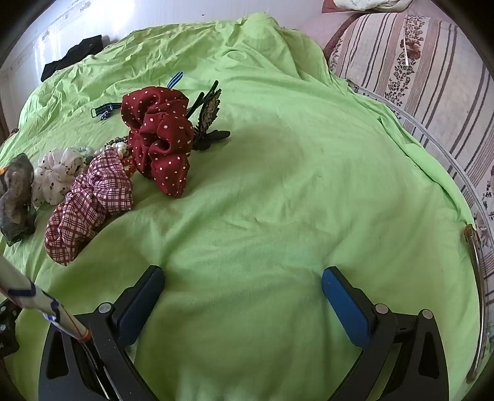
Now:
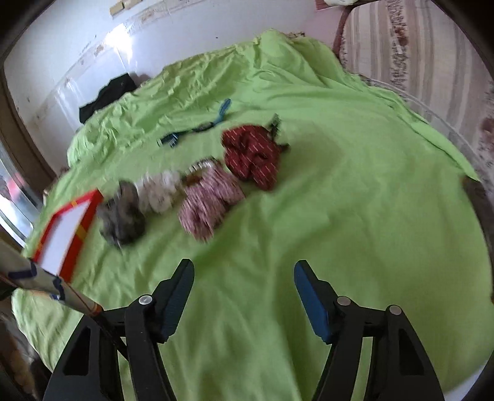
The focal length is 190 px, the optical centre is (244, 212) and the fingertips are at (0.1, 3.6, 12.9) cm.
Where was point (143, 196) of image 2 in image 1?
[40, 180]
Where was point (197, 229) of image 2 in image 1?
[53, 244]
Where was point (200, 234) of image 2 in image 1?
[55, 254]
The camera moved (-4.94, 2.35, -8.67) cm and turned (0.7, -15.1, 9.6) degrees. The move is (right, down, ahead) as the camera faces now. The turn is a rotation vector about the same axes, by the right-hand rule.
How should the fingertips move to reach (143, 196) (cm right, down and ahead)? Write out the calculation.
In image 1: (40, 180)
Lens distortion: too large to triangulate
Estimated depth ≈ 25.5 cm
Right of the camera ≈ -15.2 cm
Down from the camera ≈ -2.4 cm
From the fingertips = (right, down, depth) - fingertips = (-15.2, -2.4, 25.5) - (0.1, 3.6, 12.9) = (-15.3, -6.0, 12.6) cm
Between the fingers? no
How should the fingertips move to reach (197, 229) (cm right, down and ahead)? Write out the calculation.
In image 1: (53, 244)
Lens distortion: too large to triangulate
Estimated depth ≈ 19.3 cm
Right of the camera = (x - centre x) × depth / focal length = (197 - 244) × 19.3 / 190 = -4.8 cm
Down from the camera = (y - centre y) × depth / focal length = (229 - 212) × 19.3 / 190 = 1.7 cm
From the fingertips = (right, down, depth) - fingertips = (-4.8, 1.7, 19.3) - (0.1, 3.6, 12.9) = (-4.9, -1.9, 6.4) cm
Between the fingers? no
